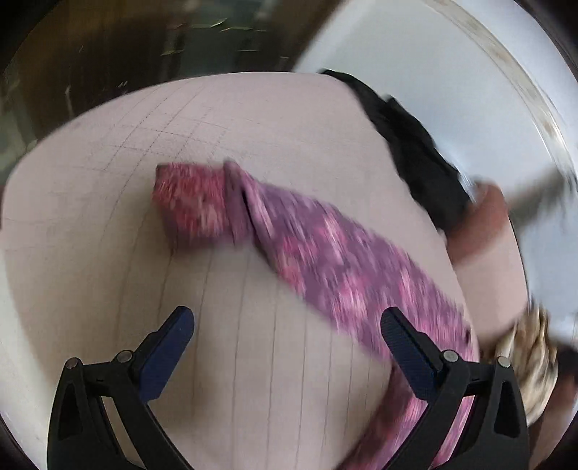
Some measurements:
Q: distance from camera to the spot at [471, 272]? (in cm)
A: 45.8
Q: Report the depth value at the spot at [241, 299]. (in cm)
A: 18.8
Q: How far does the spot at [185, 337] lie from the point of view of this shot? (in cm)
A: 9.3
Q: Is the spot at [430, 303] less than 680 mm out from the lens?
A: yes
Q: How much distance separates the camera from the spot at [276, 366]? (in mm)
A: 178
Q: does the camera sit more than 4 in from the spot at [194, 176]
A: yes
